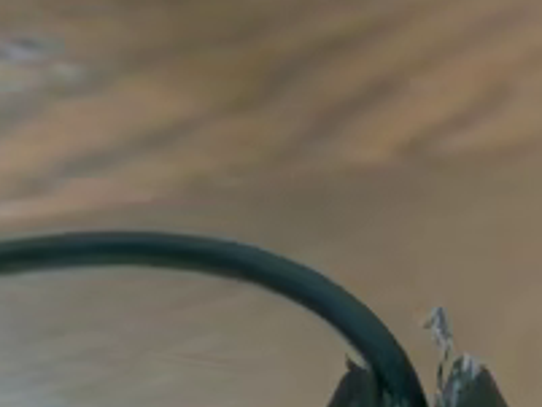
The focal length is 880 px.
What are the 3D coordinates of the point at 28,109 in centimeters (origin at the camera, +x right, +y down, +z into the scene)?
(-7.3, -3.0, 28.1)

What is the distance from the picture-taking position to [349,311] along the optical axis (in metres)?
0.301

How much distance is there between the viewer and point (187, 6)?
0.294 meters

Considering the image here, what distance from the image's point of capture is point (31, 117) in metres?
0.281

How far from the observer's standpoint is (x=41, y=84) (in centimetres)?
28.2

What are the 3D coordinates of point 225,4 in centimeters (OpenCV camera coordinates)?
(-1.5, -6.8, 29.7)

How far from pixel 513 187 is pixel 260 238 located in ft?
0.321

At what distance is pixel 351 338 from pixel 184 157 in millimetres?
83

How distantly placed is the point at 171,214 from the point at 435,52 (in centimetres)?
11.1

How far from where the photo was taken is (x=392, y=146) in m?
0.308

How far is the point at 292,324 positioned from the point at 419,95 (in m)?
0.093

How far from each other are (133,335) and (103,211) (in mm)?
40

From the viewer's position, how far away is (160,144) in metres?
0.290

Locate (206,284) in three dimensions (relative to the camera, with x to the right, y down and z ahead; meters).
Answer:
(-0.019, 0.025, 0.291)

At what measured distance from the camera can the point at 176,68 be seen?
29.2cm

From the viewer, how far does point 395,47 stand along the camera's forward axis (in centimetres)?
31.1

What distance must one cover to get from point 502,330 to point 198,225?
117 mm

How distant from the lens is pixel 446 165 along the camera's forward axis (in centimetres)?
31.3
